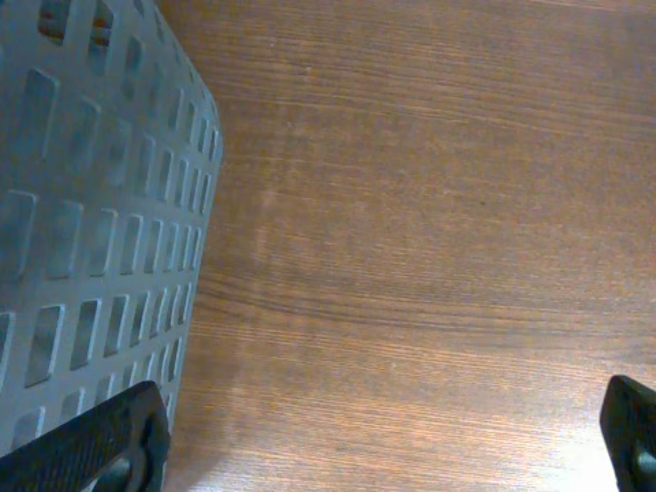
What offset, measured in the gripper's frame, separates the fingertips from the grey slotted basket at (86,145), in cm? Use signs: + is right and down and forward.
-12.1, -3.1, +10.7

